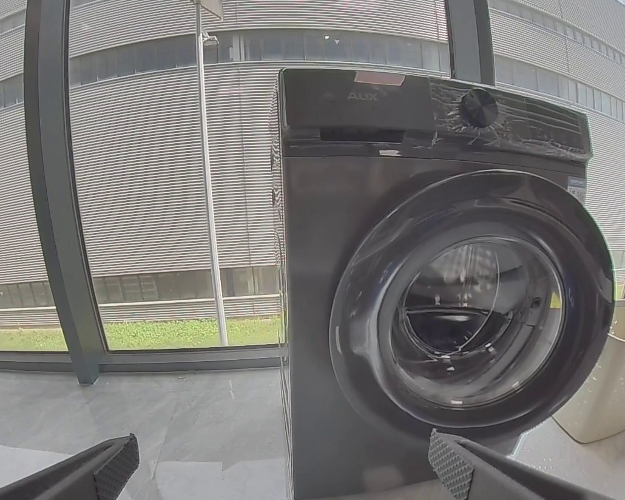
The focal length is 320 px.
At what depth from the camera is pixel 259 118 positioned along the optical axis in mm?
1026

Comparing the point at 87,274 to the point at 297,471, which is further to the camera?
the point at 87,274

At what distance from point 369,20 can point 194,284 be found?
3.791ft

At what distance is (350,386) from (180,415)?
660 mm

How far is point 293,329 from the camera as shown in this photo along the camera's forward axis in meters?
0.48

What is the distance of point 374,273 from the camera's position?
0.48 m

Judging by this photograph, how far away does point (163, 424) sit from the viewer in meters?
0.81

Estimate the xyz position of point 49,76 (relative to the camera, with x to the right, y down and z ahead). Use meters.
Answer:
(-0.846, -0.608, 0.770)

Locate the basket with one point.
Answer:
[618,374]

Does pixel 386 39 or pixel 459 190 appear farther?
pixel 386 39

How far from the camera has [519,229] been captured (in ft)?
1.69

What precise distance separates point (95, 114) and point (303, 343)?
3.508 feet

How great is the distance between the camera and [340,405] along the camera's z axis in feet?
1.73

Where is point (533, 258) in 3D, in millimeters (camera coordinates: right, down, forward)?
(414, 8, 535)

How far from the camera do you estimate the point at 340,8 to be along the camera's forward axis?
0.98 metres

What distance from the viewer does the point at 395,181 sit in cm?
45.2

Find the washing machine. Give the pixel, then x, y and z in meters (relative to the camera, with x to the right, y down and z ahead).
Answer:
(327, 301), at (0.023, 0.078, 0.478)

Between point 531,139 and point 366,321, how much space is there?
1.350 feet
